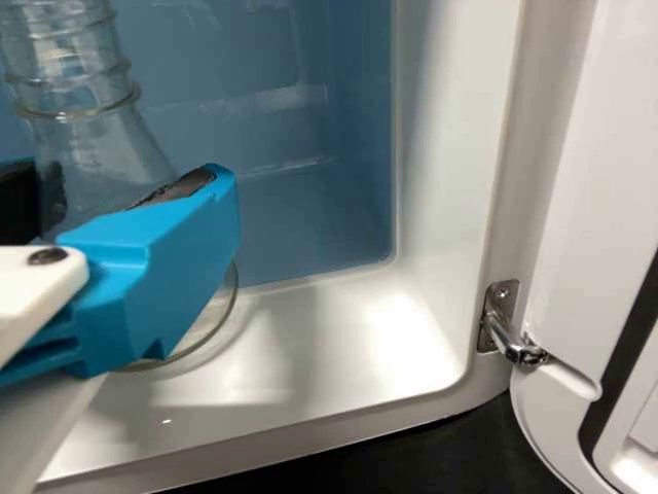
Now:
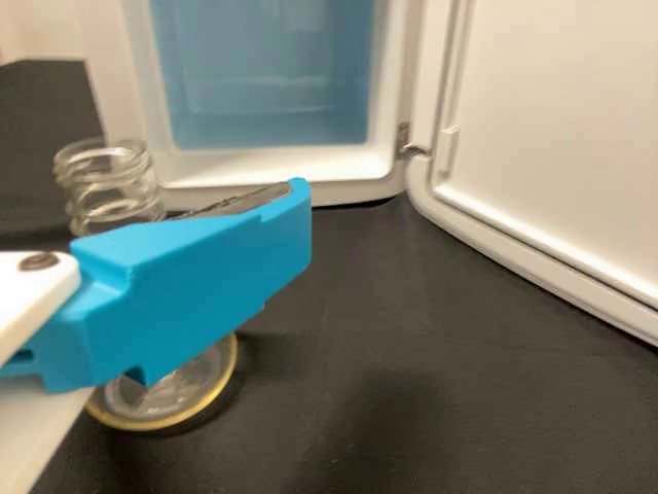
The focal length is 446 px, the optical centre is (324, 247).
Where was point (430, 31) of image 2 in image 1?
[611, 74]
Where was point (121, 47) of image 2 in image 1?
out of view
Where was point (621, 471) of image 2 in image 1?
out of view
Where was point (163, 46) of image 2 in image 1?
out of view
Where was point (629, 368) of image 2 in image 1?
out of view
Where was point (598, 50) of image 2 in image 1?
out of view
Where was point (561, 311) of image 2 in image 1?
out of view
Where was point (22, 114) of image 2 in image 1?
out of view
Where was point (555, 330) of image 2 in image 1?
out of view
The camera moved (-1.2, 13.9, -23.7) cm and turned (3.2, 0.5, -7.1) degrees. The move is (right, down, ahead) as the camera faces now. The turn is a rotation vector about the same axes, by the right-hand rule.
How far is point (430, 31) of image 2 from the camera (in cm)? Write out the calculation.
In image 1: (611, 74)
Lens distortion: small
Without the rotation = (611, 74) rotated by (-3.2, -0.5, 7.1) degrees = (618, 138)
Shift in x = 618 − 430 = 188 px
Pixels from centre = 618 − 324 = 294 px
Depth = (focal length × move right − pixels from centre × move ahead) ÷ shift = (446 × (-1.2) − 294 × (-23.7)) ÷ 188 = (-535.2 − (-6967.8)) ÷ 188 = 6432.6 ÷ 188 = 34.2 cm
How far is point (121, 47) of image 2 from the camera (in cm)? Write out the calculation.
In image 1: out of view, so can't triangulate
Depth ≈ 33.5 cm
